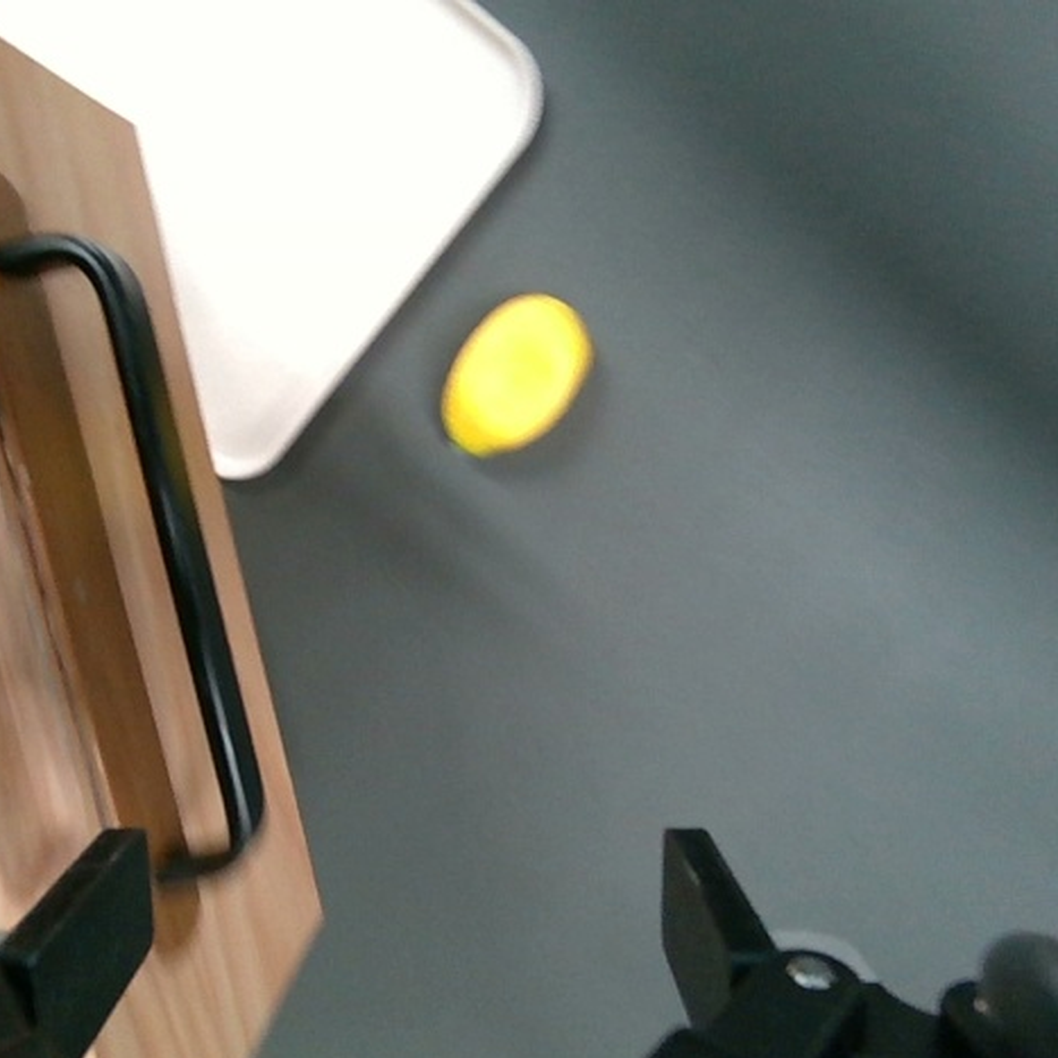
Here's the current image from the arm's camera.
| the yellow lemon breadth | 0.060 m |
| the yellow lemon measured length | 0.087 m |
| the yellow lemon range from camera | 0.417 m |
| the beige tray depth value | 0.454 m |
